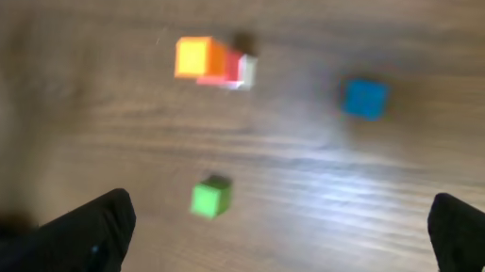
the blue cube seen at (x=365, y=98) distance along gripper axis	155 millimeters
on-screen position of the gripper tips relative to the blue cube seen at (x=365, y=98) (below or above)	below
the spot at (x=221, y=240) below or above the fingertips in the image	below
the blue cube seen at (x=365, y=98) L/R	right
